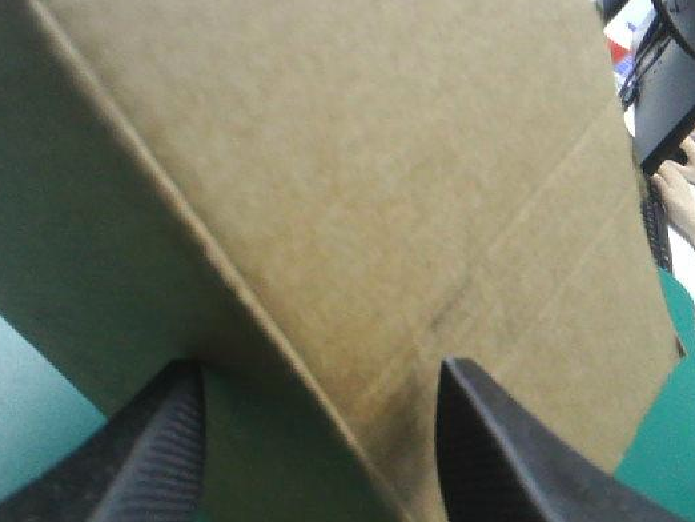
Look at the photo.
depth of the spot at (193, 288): 103mm
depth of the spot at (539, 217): 166mm
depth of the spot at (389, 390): 125mm
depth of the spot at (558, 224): 173mm
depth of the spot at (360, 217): 117mm
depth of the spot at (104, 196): 96mm
